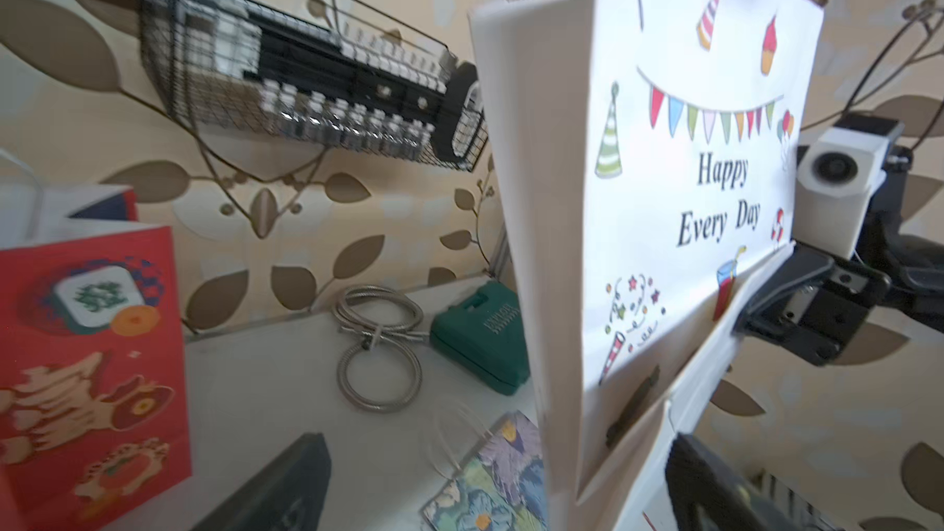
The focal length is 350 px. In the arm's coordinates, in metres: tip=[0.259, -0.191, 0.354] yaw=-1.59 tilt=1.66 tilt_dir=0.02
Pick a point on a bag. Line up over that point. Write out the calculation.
Bag: at (92, 345)
Where the gripper would land: below the image
Error right in the image ≈ -0.261 m
Error up in the image ≈ 0.141 m
Image right, in the arm's axes = (cos(yaw), sin(yaw)) = (cos(-1.59), sin(-1.59)) = (-0.019, -1.000)
Image up, in the arm's axes = (-sin(yaw), cos(yaw)) = (1.000, -0.019)
Move = error right × image right + error up × image up = -0.261 × (-0.019, -1.000) + 0.141 × (1.000, -0.019) = (0.146, 0.258) m
Target = tip + move = (0.259, -0.191) + (0.146, 0.258) = (0.405, 0.067) m
Length of the move = √(0.146² + 0.258²) = 0.296 m
Lined up to begin with (within 0.02 m)? 0.296 ≥ 0.02, so no
